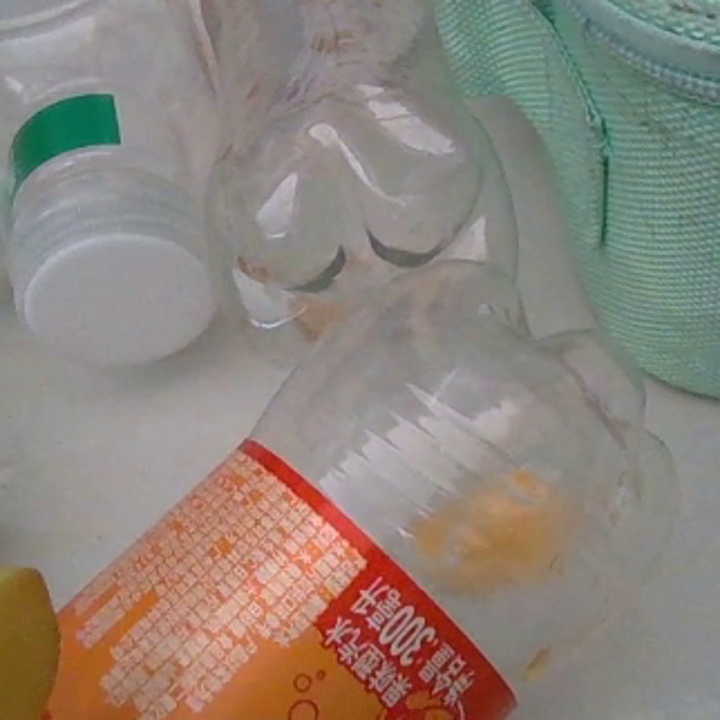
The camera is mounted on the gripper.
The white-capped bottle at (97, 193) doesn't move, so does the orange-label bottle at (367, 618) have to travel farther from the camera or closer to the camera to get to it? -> farther
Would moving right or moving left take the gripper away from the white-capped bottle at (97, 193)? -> right
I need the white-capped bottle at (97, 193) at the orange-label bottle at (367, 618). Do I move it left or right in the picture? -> right
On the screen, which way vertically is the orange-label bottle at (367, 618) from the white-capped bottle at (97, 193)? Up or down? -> down
